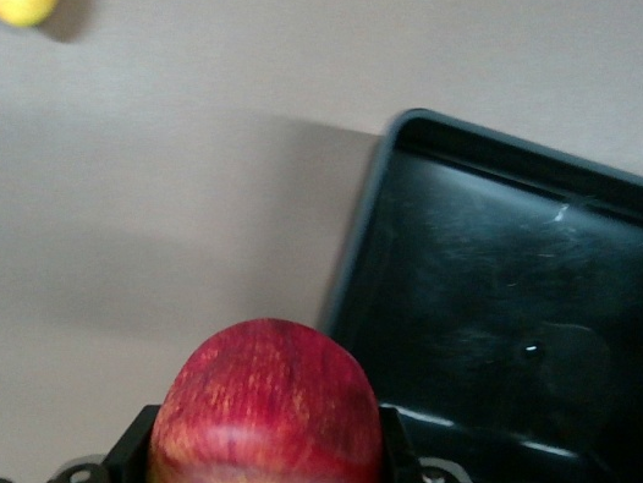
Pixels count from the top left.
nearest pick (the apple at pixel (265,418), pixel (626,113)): The apple at pixel (265,418).
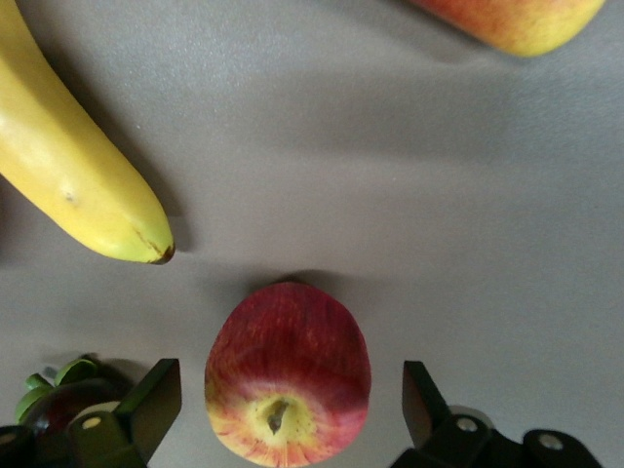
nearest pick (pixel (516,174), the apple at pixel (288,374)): The apple at pixel (288,374).
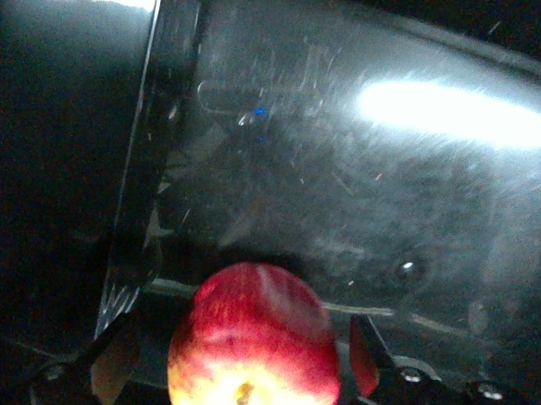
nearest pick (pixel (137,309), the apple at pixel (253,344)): The apple at pixel (253,344).
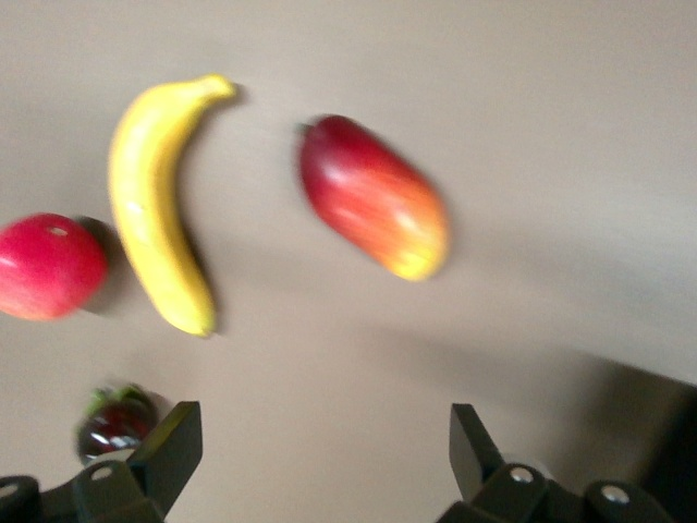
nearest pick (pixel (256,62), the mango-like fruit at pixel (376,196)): The mango-like fruit at pixel (376,196).
